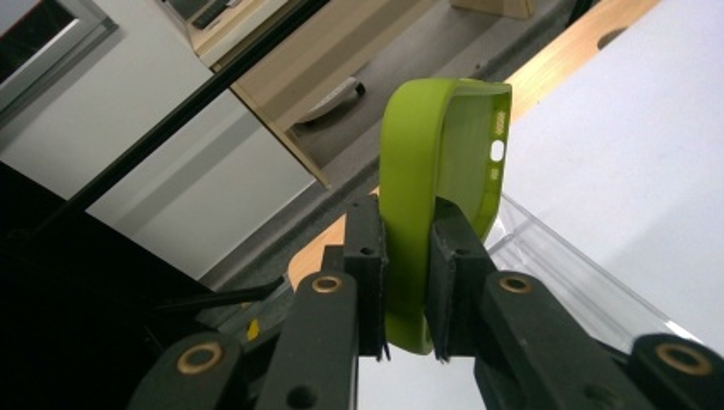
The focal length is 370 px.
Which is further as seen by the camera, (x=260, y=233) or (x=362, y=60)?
(x=260, y=233)

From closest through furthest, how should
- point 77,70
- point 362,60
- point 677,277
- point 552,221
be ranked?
point 677,277 → point 552,221 → point 77,70 → point 362,60

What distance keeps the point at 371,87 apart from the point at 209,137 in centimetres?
94.7

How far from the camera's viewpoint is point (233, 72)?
3.143ft

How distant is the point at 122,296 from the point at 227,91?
0.747m

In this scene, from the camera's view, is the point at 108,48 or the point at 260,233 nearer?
the point at 108,48

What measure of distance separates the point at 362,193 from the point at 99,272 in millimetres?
939

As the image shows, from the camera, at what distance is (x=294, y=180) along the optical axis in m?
1.556

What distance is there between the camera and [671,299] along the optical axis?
27.9cm

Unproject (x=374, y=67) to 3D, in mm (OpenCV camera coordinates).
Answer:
(65, -760, 2053)

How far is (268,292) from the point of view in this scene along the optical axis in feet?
4.597

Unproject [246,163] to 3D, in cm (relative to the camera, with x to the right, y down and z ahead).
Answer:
(-44.7, -15.9, 142.2)

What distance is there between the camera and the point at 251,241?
1.616 meters

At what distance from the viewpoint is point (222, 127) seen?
4.313 ft

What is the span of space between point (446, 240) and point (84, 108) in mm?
1380

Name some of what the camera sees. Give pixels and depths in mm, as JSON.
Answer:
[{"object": "case", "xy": [427, 188], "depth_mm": 87}, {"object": "tray", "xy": [564, 274], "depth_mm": 329}]

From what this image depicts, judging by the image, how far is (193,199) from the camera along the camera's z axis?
55.35 inches

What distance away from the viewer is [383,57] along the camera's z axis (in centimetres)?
207.5
